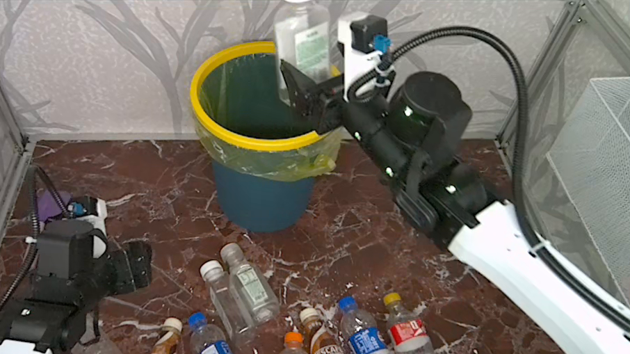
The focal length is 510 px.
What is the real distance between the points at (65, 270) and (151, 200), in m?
0.539
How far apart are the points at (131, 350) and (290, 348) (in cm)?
28.1
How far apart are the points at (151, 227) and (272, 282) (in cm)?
28.3
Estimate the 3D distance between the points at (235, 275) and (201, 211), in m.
0.210
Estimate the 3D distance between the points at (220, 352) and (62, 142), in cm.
68.2
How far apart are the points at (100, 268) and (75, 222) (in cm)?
8.7
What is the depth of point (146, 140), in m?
1.248
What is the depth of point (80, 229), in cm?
62.2
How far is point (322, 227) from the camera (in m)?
1.078
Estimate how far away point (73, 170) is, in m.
1.186
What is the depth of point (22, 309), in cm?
56.5
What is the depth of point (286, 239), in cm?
106.0
